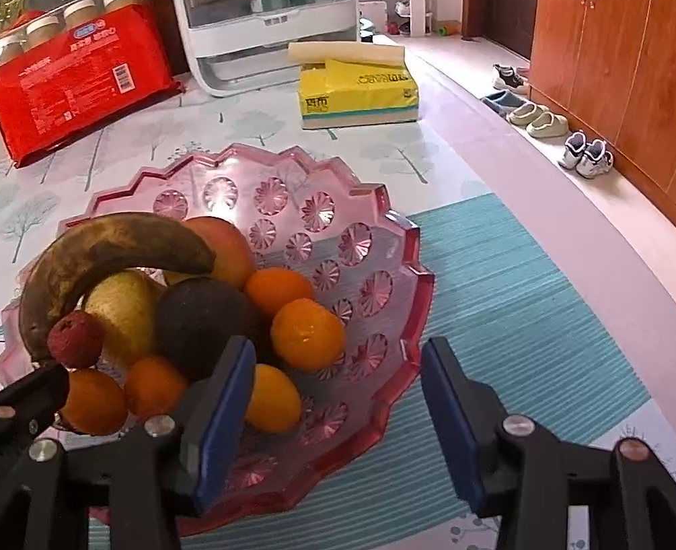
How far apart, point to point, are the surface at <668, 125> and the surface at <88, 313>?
about 183.6 cm

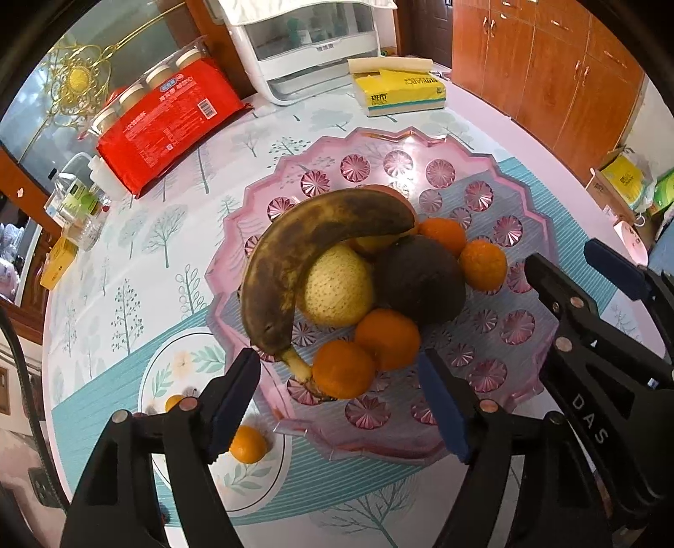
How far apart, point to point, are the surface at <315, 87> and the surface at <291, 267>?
about 44.6 cm

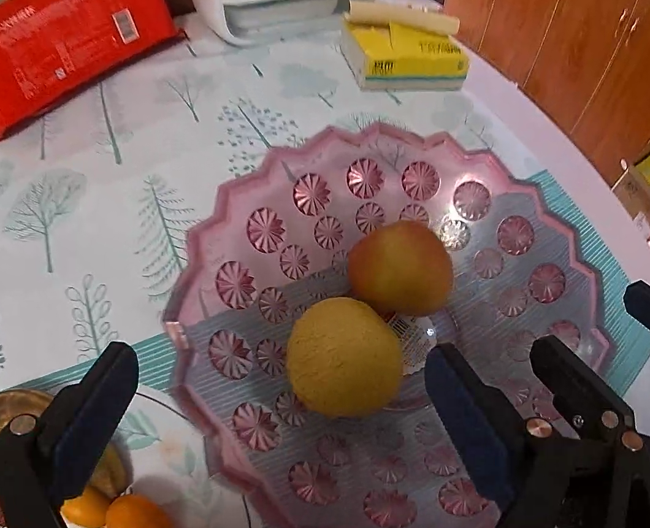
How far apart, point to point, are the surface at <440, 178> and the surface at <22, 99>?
about 45.7 cm

